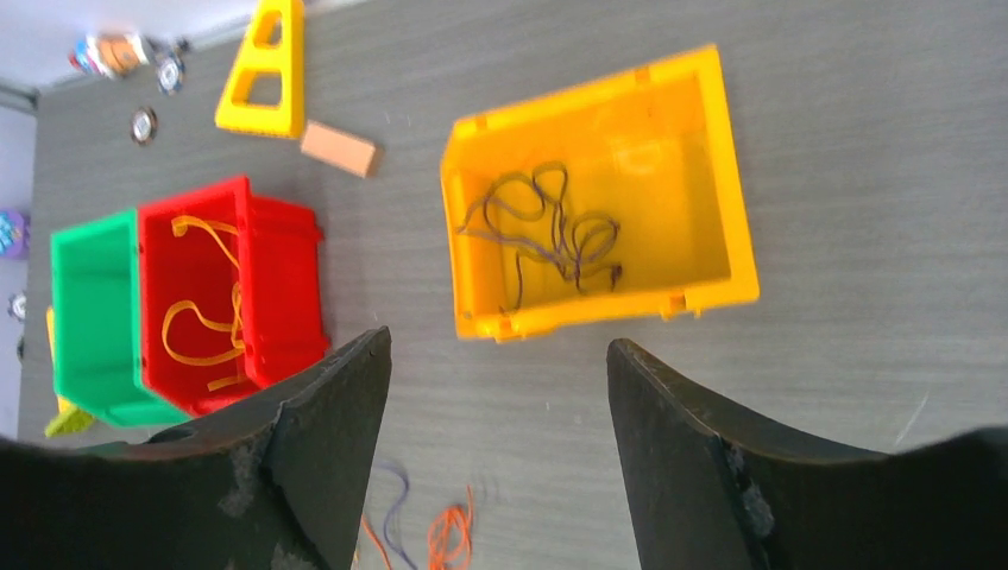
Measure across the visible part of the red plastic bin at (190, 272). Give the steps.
True span ≈ 13.3 cm
Opposite edges: (141, 300), (319, 289)
Apparent span = √((319 − 141)² + (300 − 289)²) = 178 px
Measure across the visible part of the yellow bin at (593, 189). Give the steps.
True span ≈ 12.0 cm
Opposite edges: (569, 89), (609, 319)
Apparent span = √((609 − 569)² + (319 − 89)²) = 233 px
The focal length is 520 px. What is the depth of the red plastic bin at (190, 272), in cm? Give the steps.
Depth = focal length × true span ÷ apparent span = 520 × 13.3 ÷ 178 = 38.9 cm
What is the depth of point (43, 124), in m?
0.617
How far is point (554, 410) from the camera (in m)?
0.340
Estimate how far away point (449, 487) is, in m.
0.369
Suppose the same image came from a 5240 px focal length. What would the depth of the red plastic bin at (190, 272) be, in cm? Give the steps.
Depth = focal length × true span ÷ apparent span = 5240 × 13.3 ÷ 178 = 391.5 cm
